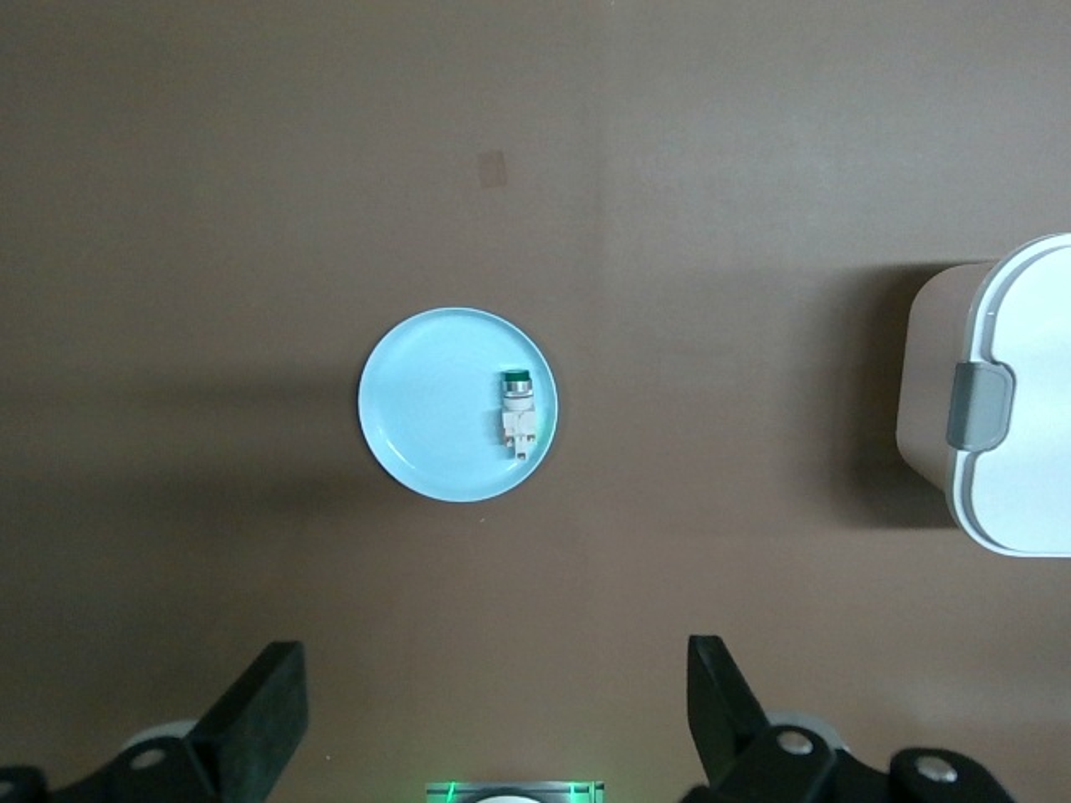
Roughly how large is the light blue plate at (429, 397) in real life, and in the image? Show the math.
True size ≈ 18.4 cm
Opposite edges: (358, 404), (556, 404)
Apparent size = 556 - 358 = 198 px
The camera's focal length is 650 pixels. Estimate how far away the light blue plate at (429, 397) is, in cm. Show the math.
Distance = focal length × true size / apparent size = 650 × 18.4 / 198 = 60.4 cm
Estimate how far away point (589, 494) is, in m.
0.64
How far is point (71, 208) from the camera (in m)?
0.58
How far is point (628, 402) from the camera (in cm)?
61.6
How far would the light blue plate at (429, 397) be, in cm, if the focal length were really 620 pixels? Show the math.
Distance = focal length × true size / apparent size = 620 × 18.4 / 198 = 57.6 cm
